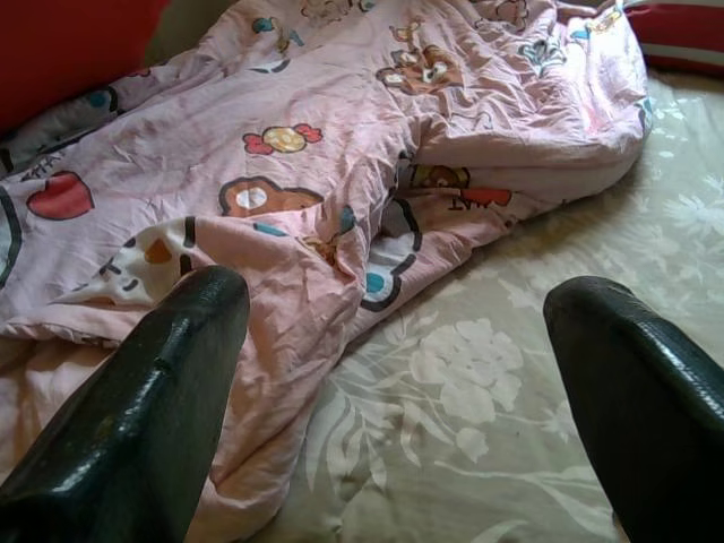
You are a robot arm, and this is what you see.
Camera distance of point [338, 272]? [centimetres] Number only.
41.5
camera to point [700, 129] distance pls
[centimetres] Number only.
81.7
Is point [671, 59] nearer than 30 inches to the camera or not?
nope
